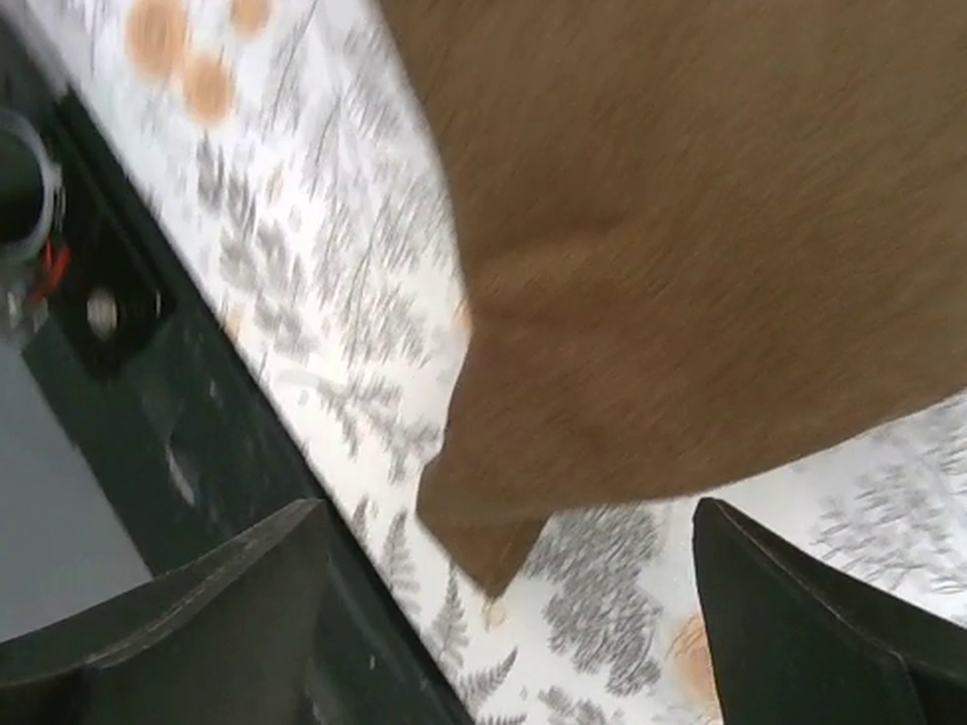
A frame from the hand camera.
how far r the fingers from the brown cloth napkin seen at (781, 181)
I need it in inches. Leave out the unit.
6.1
